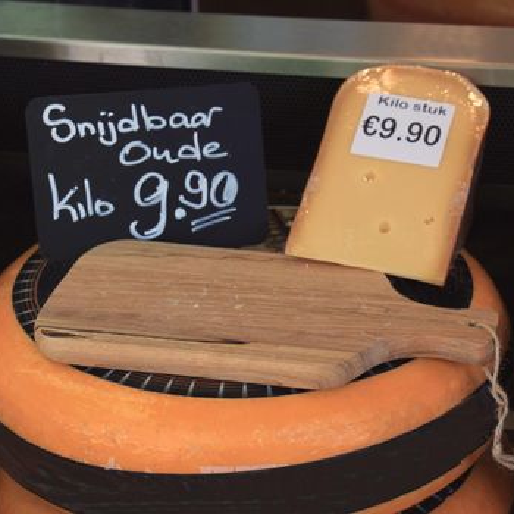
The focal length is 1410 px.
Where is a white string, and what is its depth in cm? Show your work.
Position in the image: (500, 403)
Endpoints: (488, 325), (505, 467)
Size in pixels = √((505 − 488)² + (467 − 325)²) = 143 px
Physical size ≈ 9.6 cm
Depth = focal length × physical size ÷ size in pixels = 1410 × 9.6 ÷ 143 = 94.7 cm
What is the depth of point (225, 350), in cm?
90.6
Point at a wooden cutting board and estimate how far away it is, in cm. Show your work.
Position in the image: (243, 316)
Endpoints: (44, 307), (489, 338)
Size in pixels = √((489 − 44)² + (338 − 307)²) = 446 px
Physical size ≈ 29.6 cm
Depth = focal length × physical size ÷ size in pixels = 1410 × 29.6 ÷ 446 = 93.6 cm
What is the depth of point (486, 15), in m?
1.329
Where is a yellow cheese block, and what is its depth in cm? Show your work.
Position in the image: (394, 174)
Endpoints: (351, 265), (439, 71)
Size in pixels = √((439 − 351)² + (265 − 71)²) = 213 px
Physical size ≈ 15.1 cm
Depth = focal length × physical size ÷ size in pixels = 1410 × 15.1 ÷ 213 = 100.0 cm
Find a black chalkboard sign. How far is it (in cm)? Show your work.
Position in the image: (147, 166)
Endpoints: (33, 172), (262, 163)
Size in pixels = √((262 − 33)² + (172 − 163)²) = 229 px
Physical size ≈ 16.8 cm
Depth = focal length × physical size ÷ size in pixels = 1410 × 16.8 ÷ 229 = 103.4 cm
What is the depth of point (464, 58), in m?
1.045
